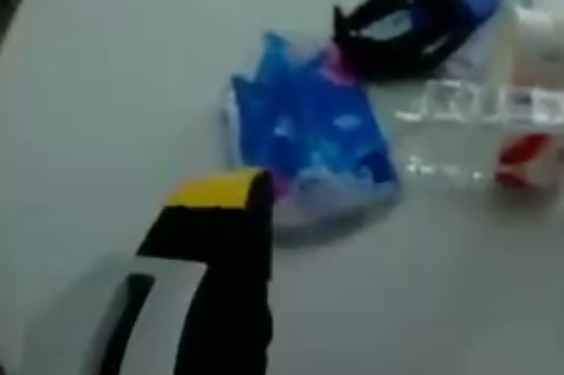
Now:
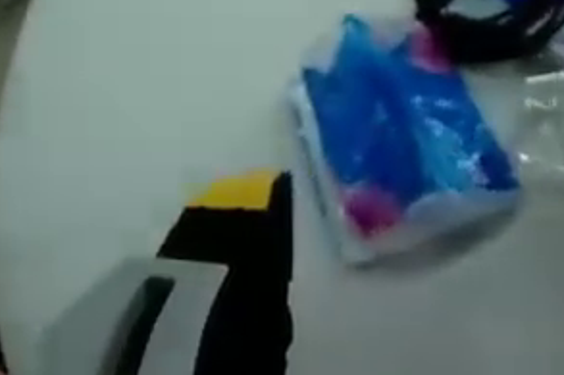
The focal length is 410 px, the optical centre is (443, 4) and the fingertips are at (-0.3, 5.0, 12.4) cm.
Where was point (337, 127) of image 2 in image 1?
[254, 128]
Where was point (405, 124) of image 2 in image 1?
[309, 126]
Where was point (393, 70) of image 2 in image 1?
[305, 81]
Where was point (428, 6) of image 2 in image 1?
[342, 30]
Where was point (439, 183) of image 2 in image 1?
[333, 176]
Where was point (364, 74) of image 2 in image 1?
[279, 83]
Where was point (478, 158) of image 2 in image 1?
[367, 156]
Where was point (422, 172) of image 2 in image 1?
[320, 167]
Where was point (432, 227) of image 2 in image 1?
[323, 212]
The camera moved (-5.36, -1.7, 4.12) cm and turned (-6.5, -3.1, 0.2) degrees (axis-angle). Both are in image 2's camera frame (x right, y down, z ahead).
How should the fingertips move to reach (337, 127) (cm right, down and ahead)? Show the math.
In image 1: (254, 128)
Lens distortion: too large to triangulate
Depth ≈ 22.0 cm
Right of the camera ≈ -6.0 cm
Down from the camera ≈ 7.0 cm
From the fingertips = (right, down, depth) − fingertips = (-6.0, 7.0, 22.0) − (-0.3, 5.0, 12.4) = (-5.7, 2.0, 9.6) cm
Between the fingers? no
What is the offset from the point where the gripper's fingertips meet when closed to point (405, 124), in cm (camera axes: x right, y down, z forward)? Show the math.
In image 1: (309, 126)
Lens distortion: too large to triangulate
Depth ≈ 19.7 cm
Right of the camera ≈ -1.9 cm
Down from the camera ≈ 6.0 cm
From the fingertips = (right, down, depth) − fingertips = (-1.9, 6.0, 19.7) − (-0.3, 5.0, 12.4) = (-1.6, 1.0, 7.3) cm
Between the fingers? no
